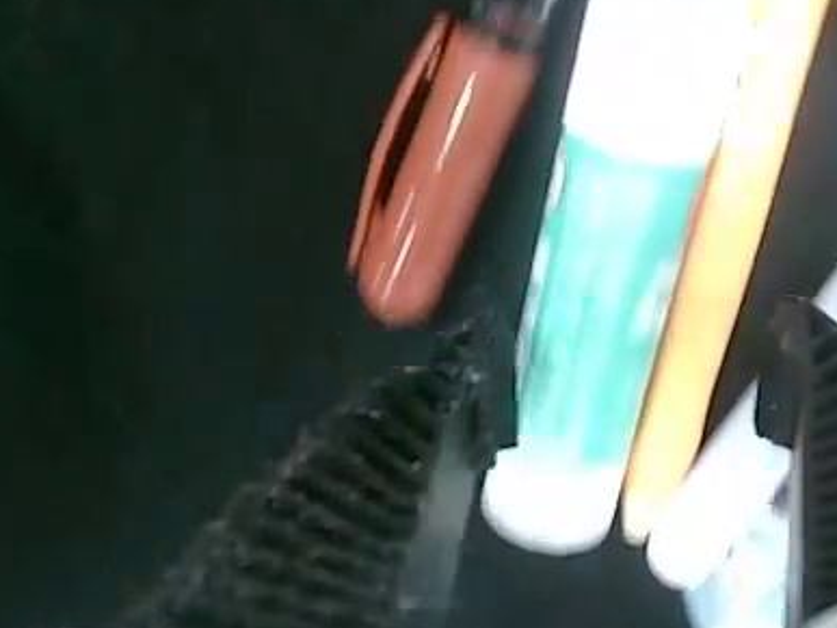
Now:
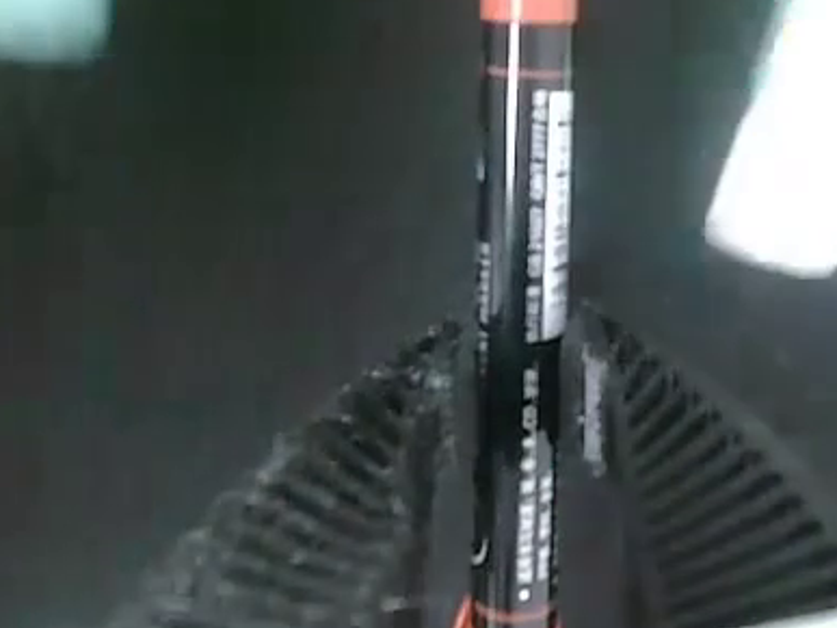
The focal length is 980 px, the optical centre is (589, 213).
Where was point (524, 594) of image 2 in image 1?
out of view
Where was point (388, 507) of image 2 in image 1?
on the gripper
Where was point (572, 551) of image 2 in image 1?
out of view
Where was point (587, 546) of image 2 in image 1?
out of view
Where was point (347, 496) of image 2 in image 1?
on the gripper
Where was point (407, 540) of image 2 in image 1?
on the gripper
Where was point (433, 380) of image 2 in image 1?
on the gripper
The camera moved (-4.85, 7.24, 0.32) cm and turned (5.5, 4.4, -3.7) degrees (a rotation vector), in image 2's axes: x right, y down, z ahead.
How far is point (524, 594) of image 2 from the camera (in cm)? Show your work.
Same point in image 1: out of view, so can't triangulate
Depth by eye: about 13.1 cm
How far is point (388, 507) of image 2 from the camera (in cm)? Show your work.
Same point in image 1: it moves with the camera, so can't triangulate
Depth by eye: about 9.7 cm
